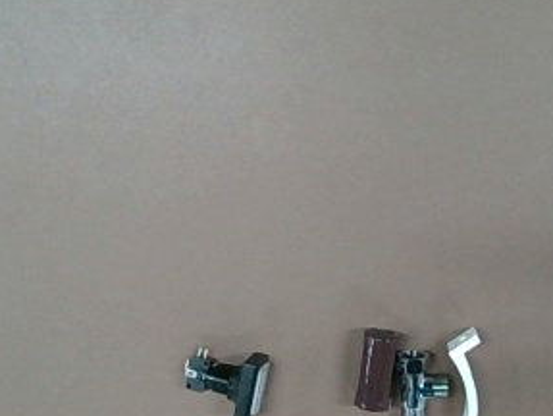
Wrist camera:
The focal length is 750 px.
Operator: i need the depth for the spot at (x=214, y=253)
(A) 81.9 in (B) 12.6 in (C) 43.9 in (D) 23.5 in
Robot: D
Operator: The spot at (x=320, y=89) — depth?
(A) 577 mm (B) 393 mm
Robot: A
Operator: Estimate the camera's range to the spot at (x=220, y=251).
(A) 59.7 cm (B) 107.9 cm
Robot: A
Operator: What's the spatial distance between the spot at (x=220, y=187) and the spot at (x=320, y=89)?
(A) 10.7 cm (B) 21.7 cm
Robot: A
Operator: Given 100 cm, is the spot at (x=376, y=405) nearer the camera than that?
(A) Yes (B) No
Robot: A
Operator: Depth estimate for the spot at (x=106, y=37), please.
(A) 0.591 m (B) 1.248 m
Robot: A
